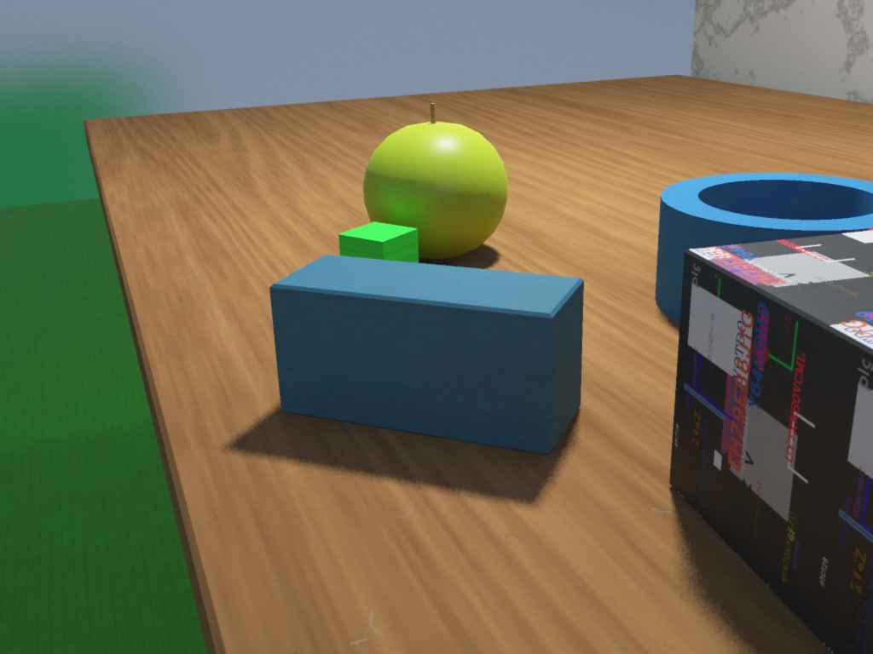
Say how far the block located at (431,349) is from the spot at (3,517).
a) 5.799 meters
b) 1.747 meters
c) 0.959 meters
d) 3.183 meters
b
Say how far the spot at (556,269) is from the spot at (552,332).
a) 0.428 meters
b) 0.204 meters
b
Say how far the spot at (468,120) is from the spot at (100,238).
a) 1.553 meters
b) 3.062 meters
b
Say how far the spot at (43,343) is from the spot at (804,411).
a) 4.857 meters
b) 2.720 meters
b
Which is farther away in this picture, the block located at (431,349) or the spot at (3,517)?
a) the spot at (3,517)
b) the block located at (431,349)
a
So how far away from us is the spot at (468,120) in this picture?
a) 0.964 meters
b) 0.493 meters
a
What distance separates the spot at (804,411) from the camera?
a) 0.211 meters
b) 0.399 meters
a
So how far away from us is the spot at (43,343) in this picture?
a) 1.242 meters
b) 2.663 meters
b
